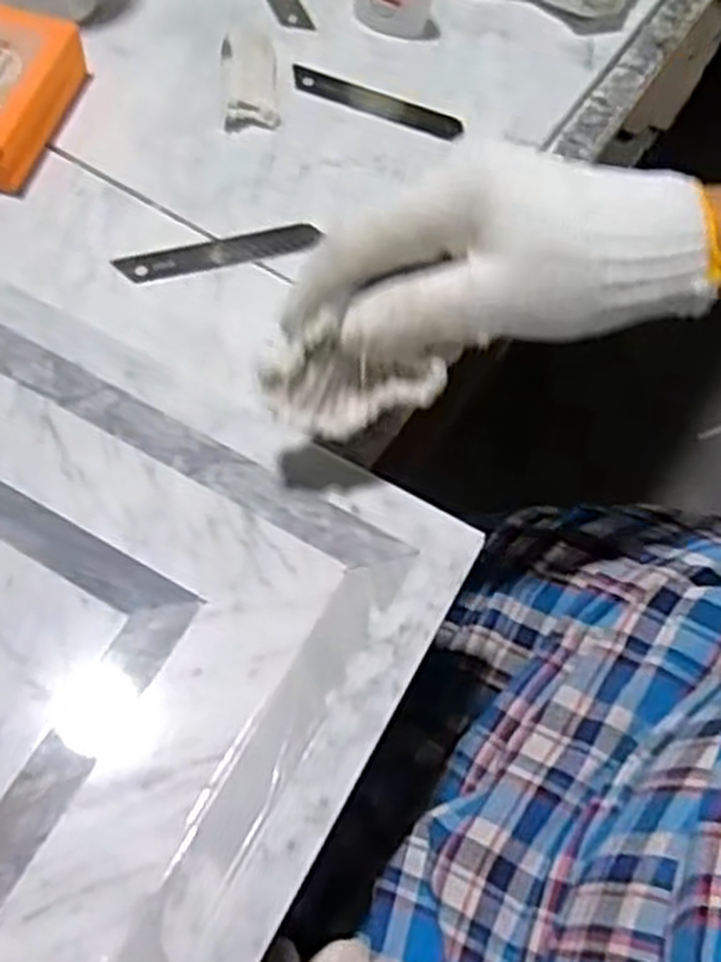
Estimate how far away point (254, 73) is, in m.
0.50
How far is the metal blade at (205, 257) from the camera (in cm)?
44.4
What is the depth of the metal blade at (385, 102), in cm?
49.9
